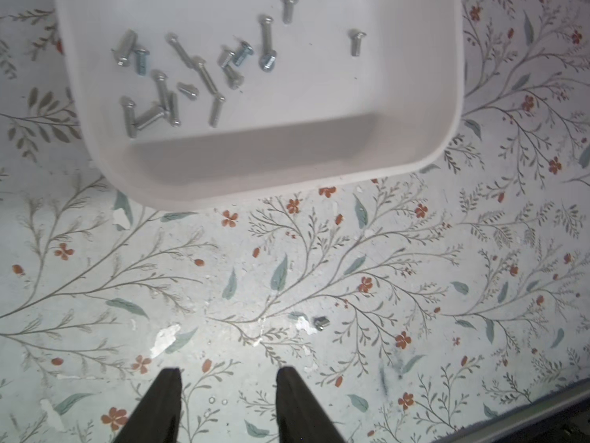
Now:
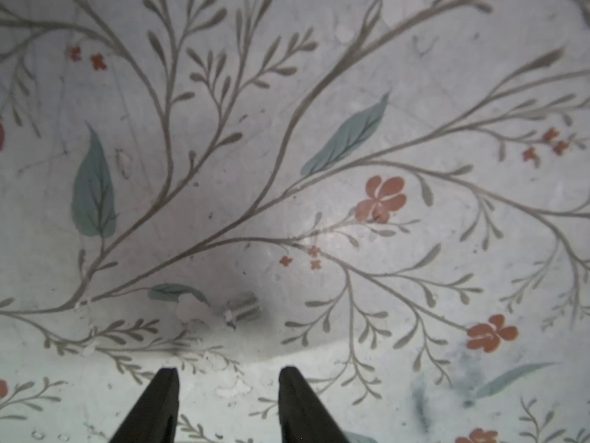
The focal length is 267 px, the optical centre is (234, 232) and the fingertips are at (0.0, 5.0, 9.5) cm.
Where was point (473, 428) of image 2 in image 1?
[403, 392]
